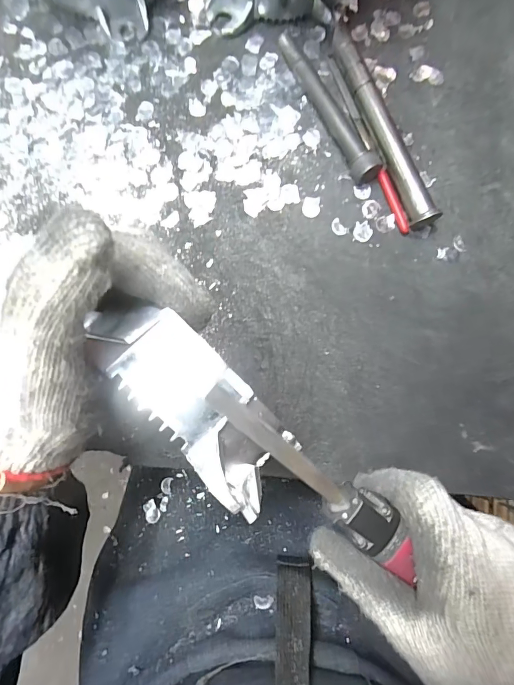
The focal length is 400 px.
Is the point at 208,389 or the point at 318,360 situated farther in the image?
the point at 318,360

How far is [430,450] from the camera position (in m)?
0.307

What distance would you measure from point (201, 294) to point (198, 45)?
23.0cm

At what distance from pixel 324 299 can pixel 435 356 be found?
10.0 cm

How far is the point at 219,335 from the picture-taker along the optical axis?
12.39 inches

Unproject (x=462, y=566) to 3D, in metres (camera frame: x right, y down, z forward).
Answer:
(0.097, 0.106, 0.189)

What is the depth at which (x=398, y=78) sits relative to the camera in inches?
14.15

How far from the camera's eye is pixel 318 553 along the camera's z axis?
0.708ft

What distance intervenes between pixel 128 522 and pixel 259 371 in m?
0.196

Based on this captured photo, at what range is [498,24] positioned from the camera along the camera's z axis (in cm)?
37.3

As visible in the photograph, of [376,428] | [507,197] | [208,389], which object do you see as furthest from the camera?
[507,197]

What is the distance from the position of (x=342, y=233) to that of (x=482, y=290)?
123 mm

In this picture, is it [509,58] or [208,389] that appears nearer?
[208,389]

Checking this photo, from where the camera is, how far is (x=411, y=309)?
32.7cm

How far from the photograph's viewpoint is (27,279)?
0.134m

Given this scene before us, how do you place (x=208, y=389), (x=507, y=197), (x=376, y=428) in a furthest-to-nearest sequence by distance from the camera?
1. (x=507, y=197)
2. (x=376, y=428)
3. (x=208, y=389)

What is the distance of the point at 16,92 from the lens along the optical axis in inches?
13.55

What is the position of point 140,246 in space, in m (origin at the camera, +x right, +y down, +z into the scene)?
(-0.052, -0.043, 0.178)

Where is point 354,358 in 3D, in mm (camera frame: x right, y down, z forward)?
(77, 13, 317)

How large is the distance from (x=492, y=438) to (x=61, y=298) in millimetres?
314

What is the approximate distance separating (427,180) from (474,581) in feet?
0.982

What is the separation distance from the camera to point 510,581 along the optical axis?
0.190 meters

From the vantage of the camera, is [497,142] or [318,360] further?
[497,142]
